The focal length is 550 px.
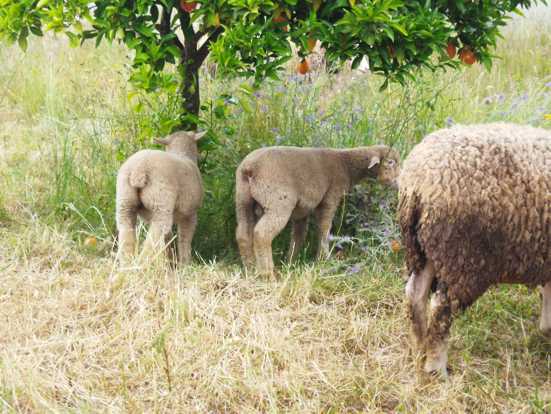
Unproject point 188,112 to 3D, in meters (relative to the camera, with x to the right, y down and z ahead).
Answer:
(-0.75, -0.82, 4.78)

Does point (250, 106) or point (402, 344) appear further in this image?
point (250, 106)

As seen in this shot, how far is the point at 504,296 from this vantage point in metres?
3.95

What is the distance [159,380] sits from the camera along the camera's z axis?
3.03 metres

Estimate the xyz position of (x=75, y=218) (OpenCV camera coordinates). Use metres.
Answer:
(-1.77, 0.10, 4.87)

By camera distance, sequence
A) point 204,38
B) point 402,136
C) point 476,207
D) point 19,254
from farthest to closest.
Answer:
point 204,38
point 402,136
point 19,254
point 476,207

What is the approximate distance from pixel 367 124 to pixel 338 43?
2.05m

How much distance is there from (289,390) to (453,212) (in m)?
1.28

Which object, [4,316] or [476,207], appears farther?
[4,316]

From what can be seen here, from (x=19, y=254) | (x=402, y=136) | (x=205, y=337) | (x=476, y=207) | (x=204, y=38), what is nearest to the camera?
(x=476, y=207)

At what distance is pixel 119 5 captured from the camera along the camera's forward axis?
3631 mm

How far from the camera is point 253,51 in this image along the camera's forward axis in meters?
3.56

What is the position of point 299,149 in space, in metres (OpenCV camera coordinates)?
(0.19, -0.46, 4.40)

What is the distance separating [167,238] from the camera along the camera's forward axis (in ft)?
14.6

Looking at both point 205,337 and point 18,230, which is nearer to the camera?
point 205,337

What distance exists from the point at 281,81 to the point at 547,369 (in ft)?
11.5

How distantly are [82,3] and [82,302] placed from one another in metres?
1.98

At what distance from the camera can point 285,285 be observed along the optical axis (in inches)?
151

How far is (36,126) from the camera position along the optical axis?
22.2 feet

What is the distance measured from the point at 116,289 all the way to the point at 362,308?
168 cm

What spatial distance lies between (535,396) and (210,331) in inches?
72.1

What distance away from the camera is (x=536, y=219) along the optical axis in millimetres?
2846

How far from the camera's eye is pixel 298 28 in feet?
11.8
